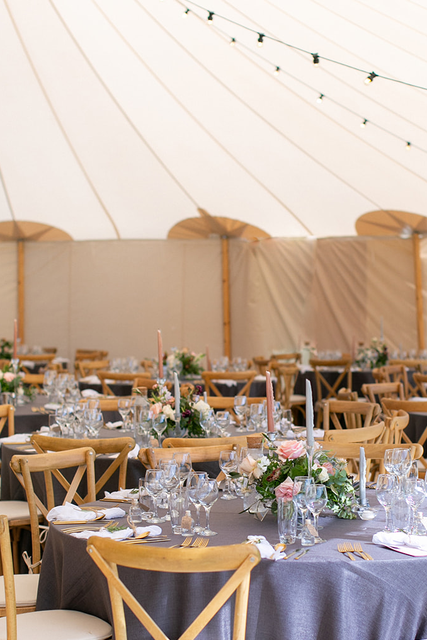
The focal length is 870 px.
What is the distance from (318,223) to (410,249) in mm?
1585

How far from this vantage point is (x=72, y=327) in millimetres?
15286

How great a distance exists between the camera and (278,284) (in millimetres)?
14833

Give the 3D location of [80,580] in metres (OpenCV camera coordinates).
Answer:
(-0.48, 0.95, 3.14)

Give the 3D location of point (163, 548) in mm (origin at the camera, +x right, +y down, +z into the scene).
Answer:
(-141, 642, 2408)

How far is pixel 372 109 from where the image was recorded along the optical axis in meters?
9.40

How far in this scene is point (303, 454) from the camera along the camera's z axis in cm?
322

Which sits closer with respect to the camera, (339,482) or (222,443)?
(339,482)

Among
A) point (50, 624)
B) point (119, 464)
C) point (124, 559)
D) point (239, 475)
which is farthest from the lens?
point (119, 464)

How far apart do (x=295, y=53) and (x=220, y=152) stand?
2.87 metres

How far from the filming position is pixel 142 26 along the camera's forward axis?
368 inches

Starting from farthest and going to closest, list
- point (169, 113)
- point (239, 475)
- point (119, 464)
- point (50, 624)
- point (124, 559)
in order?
point (169, 113), point (119, 464), point (239, 475), point (50, 624), point (124, 559)

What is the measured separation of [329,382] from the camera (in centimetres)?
1159

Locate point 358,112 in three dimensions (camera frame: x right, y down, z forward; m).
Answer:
(1.59, -2.26, 9.56)

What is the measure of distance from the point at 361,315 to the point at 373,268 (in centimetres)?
83

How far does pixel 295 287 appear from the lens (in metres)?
14.8

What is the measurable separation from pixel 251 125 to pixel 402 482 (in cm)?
806

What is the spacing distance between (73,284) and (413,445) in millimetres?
11629

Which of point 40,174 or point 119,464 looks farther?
point 40,174

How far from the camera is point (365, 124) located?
973 centimetres

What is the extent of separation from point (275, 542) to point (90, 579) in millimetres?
695

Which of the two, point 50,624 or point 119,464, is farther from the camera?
point 119,464

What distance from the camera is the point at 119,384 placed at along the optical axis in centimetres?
1029
